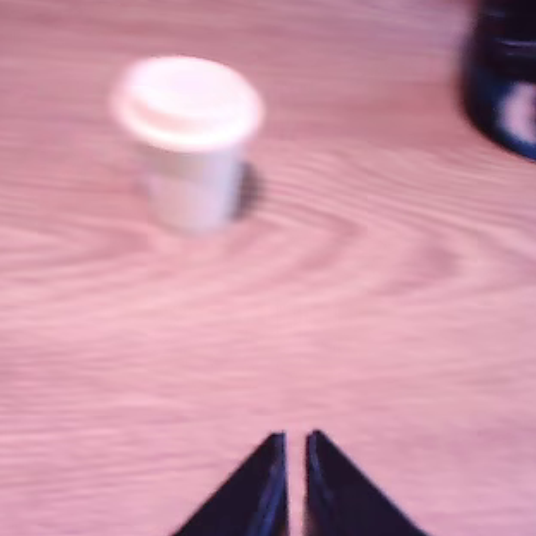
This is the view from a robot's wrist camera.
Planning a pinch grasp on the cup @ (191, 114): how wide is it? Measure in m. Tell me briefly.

Looks like 0.033 m.

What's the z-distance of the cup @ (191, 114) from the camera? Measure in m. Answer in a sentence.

That's 0.201 m.

